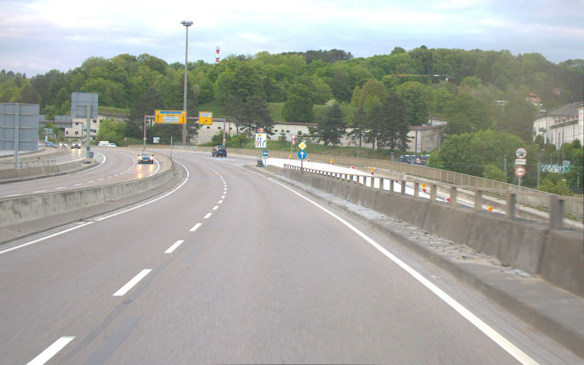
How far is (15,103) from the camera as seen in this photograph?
255 ft

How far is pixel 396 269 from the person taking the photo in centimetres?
1546

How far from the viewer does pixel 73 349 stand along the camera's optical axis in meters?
8.60

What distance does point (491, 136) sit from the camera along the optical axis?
60.4 meters

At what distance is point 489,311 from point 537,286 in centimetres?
95

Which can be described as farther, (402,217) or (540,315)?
(402,217)

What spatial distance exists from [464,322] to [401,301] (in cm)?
155

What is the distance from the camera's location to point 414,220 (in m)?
24.0

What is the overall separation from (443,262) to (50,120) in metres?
65.9

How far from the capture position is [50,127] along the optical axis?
7817 centimetres

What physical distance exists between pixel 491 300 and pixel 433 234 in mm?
8500

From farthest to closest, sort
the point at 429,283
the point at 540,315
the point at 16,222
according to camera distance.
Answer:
the point at 16,222 → the point at 429,283 → the point at 540,315

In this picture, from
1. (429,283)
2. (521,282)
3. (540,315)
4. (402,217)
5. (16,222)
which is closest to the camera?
(540,315)

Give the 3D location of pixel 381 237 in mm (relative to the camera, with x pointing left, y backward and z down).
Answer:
(-1934, -21939, 1232)

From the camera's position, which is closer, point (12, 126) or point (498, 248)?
point (498, 248)

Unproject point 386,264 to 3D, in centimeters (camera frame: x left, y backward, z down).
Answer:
(-149, -1611, 132)

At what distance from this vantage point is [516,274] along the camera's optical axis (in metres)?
13.0

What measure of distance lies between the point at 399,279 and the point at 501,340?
486 cm

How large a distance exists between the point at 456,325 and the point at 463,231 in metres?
8.30

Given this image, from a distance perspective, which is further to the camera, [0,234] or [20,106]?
[20,106]

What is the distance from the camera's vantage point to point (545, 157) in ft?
196

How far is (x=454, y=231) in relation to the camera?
18.9 meters

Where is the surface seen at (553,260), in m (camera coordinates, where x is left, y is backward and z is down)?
(-3.06, -12.11, 0.94)
